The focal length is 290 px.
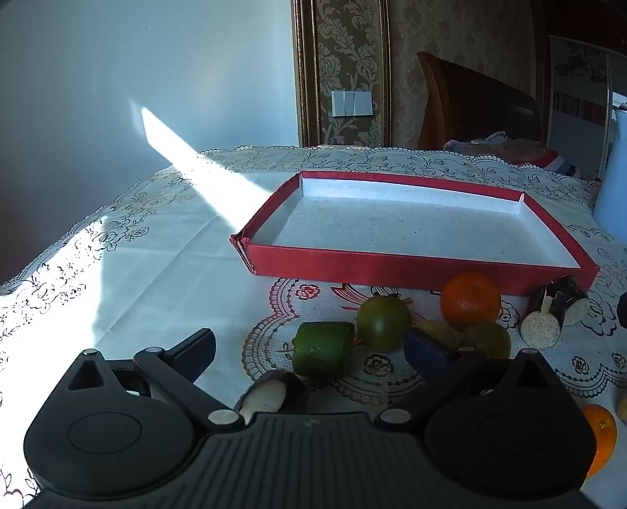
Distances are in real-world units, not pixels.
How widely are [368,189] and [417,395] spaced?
31.3 centimetres

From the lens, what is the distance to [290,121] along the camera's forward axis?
2.744ft

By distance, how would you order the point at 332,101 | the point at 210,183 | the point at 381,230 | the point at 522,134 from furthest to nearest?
1. the point at 522,134
2. the point at 332,101
3. the point at 210,183
4. the point at 381,230

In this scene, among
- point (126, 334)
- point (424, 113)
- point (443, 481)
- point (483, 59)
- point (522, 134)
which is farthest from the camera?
point (522, 134)

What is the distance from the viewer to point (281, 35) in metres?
0.685

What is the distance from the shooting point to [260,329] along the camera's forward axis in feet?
0.624

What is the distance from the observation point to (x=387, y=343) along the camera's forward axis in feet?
0.524

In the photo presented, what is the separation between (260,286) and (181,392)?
16.1 centimetres

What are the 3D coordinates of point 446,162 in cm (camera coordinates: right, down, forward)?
(28.5, -20.3, 53.6)

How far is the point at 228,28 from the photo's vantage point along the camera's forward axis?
0.630m

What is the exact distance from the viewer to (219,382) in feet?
0.504

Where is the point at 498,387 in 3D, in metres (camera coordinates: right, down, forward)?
(0.054, 0.036, 0.065)

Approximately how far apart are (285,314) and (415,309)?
0.092m

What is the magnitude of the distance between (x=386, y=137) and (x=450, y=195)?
82.1 cm

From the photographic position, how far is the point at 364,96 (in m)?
0.896

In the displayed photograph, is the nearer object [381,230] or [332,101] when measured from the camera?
[381,230]

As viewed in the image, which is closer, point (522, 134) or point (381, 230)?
point (381, 230)

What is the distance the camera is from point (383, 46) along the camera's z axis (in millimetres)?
838

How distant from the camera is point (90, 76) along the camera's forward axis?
19.87 inches

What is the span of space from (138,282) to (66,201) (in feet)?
2.283

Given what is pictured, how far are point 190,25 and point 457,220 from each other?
845 mm

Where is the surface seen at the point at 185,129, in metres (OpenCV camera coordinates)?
(-0.358, -0.381, 0.736)

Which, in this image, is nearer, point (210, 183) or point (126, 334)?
point (126, 334)
